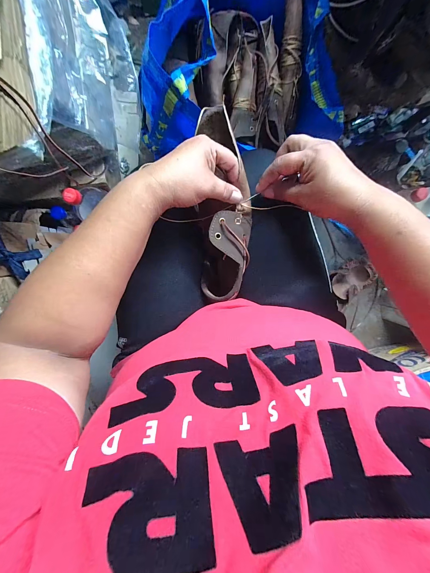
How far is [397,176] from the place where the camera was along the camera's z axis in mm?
622

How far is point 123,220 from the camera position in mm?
227

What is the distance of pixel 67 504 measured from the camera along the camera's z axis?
0.408ft

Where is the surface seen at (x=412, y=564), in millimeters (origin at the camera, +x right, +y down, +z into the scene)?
(90, 128, 107)

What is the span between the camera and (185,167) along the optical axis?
0.797 ft

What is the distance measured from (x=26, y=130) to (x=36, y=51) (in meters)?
0.118

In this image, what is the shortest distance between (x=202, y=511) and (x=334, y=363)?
0.126 meters

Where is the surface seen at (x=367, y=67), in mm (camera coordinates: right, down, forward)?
(282, -405, 433)

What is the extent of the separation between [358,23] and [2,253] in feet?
2.588

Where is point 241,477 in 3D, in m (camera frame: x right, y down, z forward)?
(0.016, 0.116, 0.143)

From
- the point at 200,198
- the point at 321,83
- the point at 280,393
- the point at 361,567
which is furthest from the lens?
the point at 321,83

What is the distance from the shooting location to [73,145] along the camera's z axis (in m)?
0.473

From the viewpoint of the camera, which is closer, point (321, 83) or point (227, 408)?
point (227, 408)

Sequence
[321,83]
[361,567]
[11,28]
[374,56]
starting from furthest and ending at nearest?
[321,83] > [374,56] > [11,28] > [361,567]

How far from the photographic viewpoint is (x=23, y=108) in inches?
12.93

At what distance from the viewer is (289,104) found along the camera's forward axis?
54.6 cm

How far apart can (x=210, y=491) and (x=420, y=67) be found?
703 mm

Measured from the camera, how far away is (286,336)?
22.5 cm

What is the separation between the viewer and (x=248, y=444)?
0.155 metres

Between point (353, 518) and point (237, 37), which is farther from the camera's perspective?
point (237, 37)

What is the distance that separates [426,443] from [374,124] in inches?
31.55

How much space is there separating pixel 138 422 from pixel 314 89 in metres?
0.658

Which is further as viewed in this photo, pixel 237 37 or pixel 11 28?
pixel 237 37
